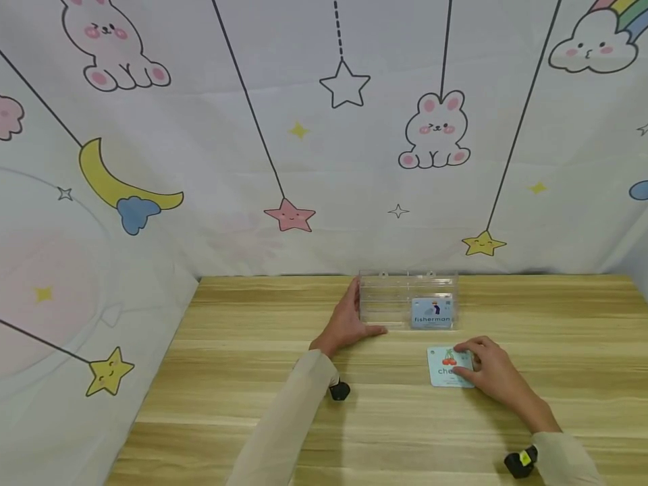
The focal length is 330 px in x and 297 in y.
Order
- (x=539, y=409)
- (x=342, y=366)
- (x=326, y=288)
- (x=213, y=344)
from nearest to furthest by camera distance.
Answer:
(x=539, y=409), (x=342, y=366), (x=213, y=344), (x=326, y=288)

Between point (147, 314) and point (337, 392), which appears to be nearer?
point (337, 392)

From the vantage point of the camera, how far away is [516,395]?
47.8 centimetres

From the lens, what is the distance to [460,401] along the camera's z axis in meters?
0.567

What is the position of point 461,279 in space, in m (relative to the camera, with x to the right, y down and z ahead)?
(0.323, 0.096, 0.752)

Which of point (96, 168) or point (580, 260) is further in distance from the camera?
point (580, 260)

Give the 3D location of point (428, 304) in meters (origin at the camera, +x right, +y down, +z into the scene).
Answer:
(0.207, 0.135, 0.639)

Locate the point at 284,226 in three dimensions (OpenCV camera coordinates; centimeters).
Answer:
(-8.1, -3.9, 70.3)

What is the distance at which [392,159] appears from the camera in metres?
0.550

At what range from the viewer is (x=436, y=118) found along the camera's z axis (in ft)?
1.594

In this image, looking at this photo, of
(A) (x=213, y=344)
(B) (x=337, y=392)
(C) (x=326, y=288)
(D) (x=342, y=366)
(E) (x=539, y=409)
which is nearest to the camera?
(E) (x=539, y=409)

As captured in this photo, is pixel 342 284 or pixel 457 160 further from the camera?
pixel 342 284

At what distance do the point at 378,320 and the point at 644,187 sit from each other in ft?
1.782

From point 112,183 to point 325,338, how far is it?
0.487m

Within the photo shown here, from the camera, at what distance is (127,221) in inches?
25.31

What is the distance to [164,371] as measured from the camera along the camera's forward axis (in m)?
0.684

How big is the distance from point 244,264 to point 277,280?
87 millimetres

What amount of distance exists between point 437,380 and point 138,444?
534 millimetres

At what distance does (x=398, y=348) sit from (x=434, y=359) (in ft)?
0.231

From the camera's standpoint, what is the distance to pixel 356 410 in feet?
1.912

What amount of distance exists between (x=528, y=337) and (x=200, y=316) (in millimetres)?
694

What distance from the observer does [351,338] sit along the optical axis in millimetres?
621

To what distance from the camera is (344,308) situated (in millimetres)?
659
